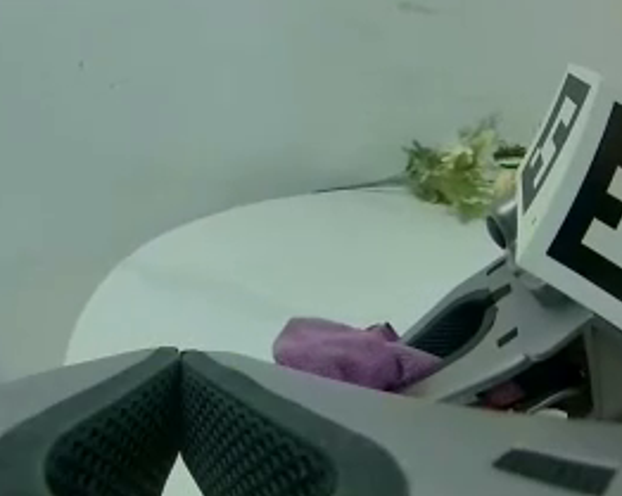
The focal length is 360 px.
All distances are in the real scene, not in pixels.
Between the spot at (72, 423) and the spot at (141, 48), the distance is 58.5 cm.
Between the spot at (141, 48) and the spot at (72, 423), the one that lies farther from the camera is the spot at (141, 48).
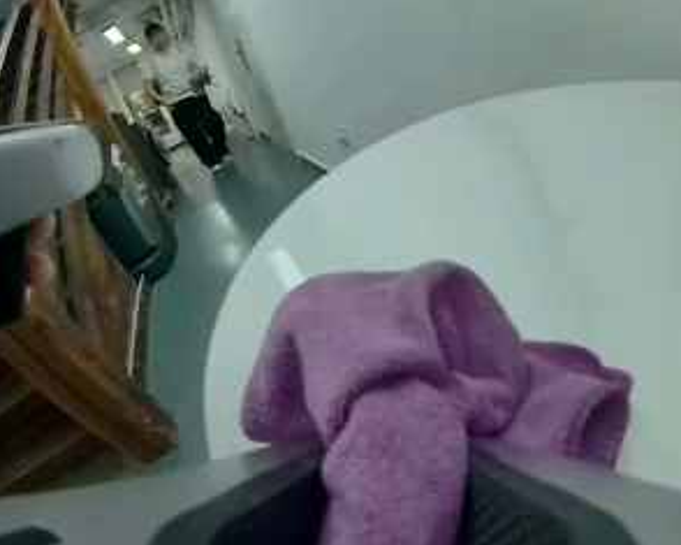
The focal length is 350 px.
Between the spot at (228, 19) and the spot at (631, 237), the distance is 361.0 cm.
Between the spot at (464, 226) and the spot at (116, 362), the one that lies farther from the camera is the spot at (116, 362).
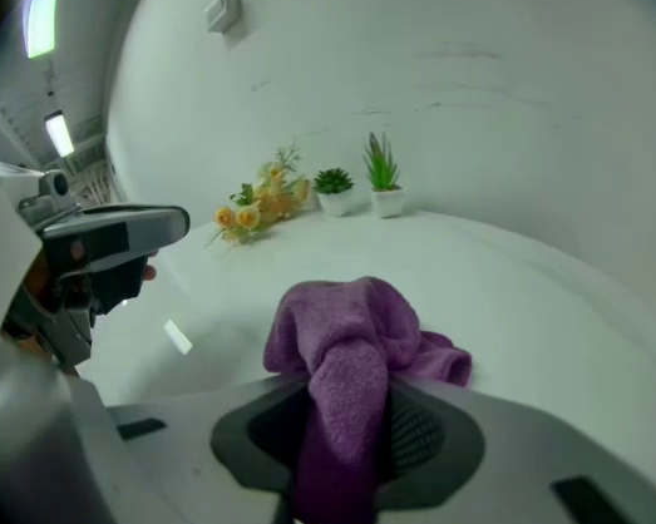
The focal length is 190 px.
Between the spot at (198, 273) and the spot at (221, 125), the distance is 47.1 cm.
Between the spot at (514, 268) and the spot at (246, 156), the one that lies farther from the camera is the spot at (246, 156).
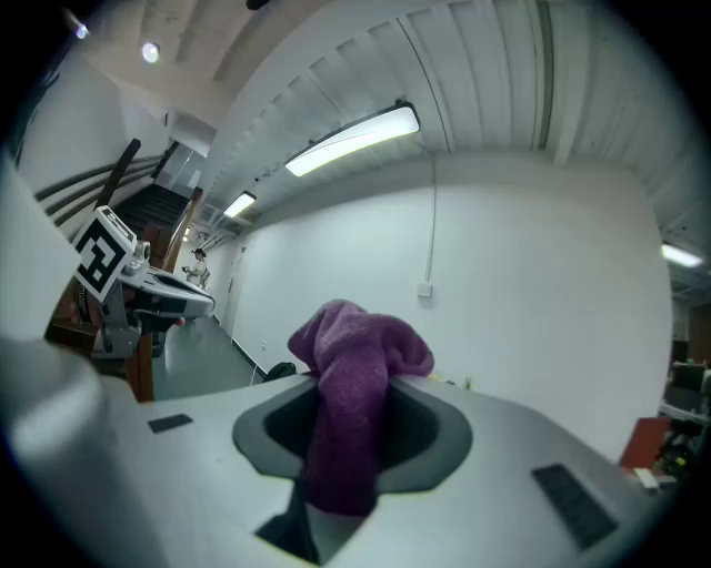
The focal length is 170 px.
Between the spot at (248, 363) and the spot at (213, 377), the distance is 65.8 cm.
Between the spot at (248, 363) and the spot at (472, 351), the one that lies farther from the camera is the spot at (248, 363).
